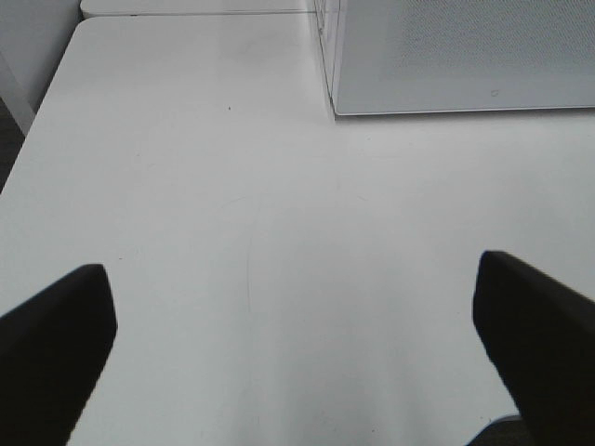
> What depth would a depth sensor at the camera report for the surface at (552, 198)? Roughly is fine.
47 cm
> What depth would a depth sensor at the camera report for the surface at (541, 360)? Roughly is fine.
10 cm
> What depth would a depth sensor at the camera report for the surface at (328, 180)? Roughly is fine.
48 cm
> What depth would a depth sensor at the camera report for the surface at (215, 60)? Roughly is fine.
62 cm
> What depth would a depth sensor at the camera report for the surface at (275, 79)? Roughly is fine.
59 cm
> What depth would a depth sensor at the camera report for the surface at (312, 115)? Roughly is fine.
55 cm
> How far does the surface at (429, 268) lie from the point of view of this shot? Roughly is fine.
41 cm
> What is the Euclidean distance between the surface at (328, 180) and the surface at (275, 79)? Roughly is fine.
19 cm
